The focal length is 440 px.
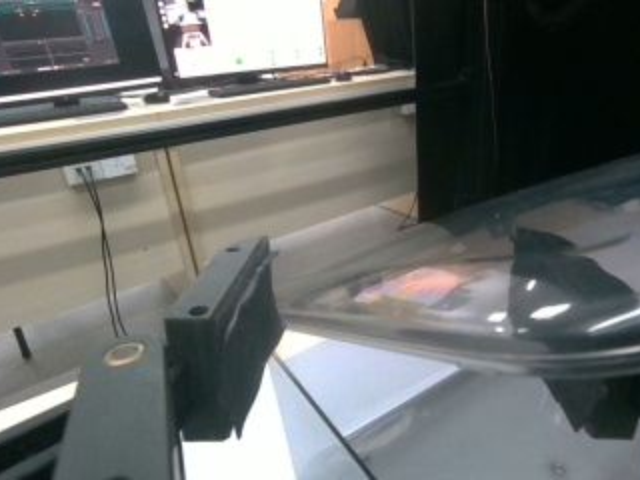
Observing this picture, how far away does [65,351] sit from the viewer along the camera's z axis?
151.4cm

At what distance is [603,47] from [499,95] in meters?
0.286

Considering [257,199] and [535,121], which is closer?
[535,121]

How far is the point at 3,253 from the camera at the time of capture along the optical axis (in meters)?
1.149

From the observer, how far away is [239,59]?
1593 millimetres

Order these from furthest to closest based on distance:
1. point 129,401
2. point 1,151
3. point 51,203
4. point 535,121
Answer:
point 535,121, point 51,203, point 1,151, point 129,401

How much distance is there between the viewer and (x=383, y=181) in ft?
5.688

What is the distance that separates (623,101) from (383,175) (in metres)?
0.854

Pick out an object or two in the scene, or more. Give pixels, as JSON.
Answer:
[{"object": "lid", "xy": [567, 291]}]

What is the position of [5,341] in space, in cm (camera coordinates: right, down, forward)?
(-109.9, 35.4, 159.4)

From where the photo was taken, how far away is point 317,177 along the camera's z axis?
1579 mm

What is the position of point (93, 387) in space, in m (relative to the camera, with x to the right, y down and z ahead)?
(-0.032, 0.021, 0.064)

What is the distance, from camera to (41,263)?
1.196 meters

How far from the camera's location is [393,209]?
6.970ft

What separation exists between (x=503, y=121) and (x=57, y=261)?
1341 millimetres

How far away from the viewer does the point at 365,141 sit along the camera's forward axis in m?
1.623

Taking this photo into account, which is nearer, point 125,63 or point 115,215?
point 115,215

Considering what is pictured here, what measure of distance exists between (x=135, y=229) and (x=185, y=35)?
694 mm
